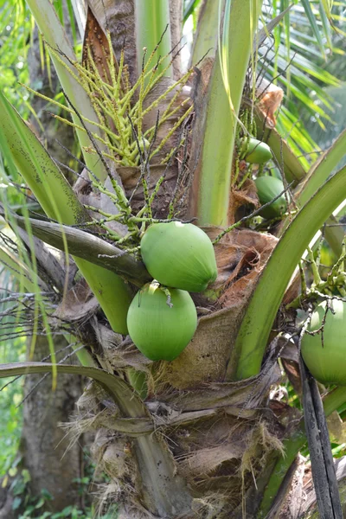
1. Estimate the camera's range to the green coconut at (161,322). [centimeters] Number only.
233
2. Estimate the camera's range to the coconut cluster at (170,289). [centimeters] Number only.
238
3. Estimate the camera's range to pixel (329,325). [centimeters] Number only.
257
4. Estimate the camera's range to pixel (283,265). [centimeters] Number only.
257
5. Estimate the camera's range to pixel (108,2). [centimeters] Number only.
321
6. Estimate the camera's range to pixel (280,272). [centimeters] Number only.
258
